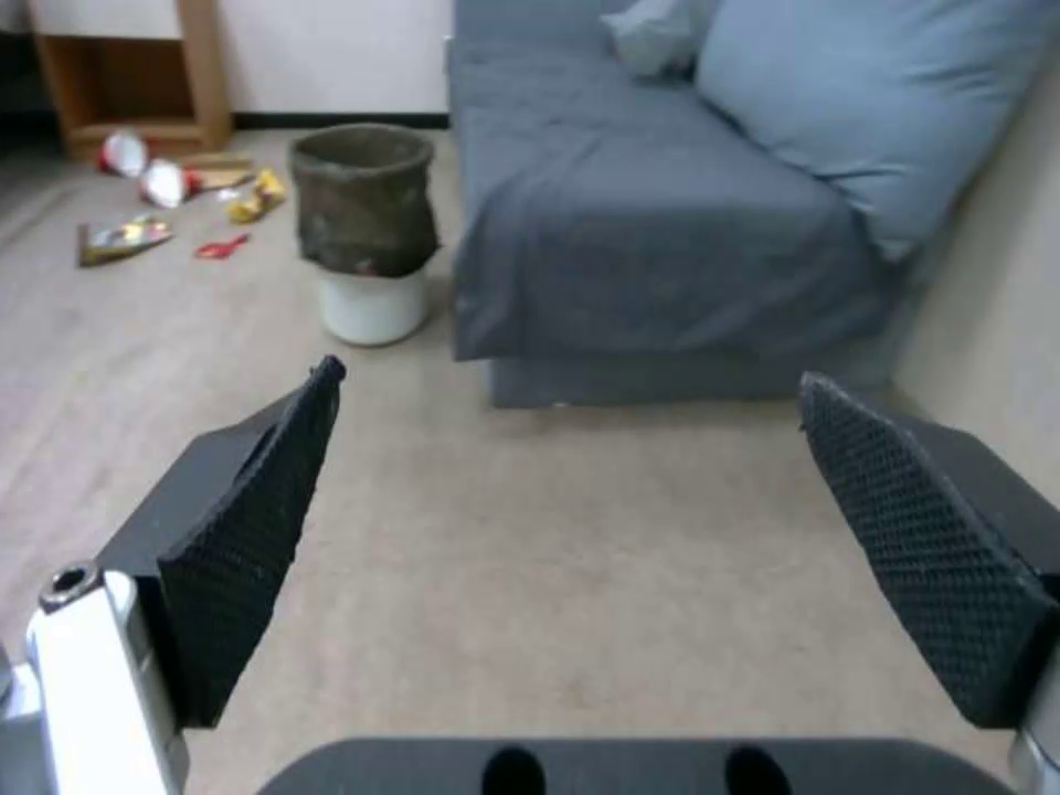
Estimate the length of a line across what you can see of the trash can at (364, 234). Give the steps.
Real size ≈ 23.3 cm
Opposite edges: (298, 237), (435, 231)
Apparent size = √((435 − 298)² + (237 − 231)²) = 137 px
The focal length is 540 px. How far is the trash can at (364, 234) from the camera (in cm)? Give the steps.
Depth = focal length × real size ÷ apparent size = 540 × 23.3 ÷ 137 = 91.8 cm
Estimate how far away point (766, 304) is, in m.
0.815
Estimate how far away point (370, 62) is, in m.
1.913
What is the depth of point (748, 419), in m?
0.896
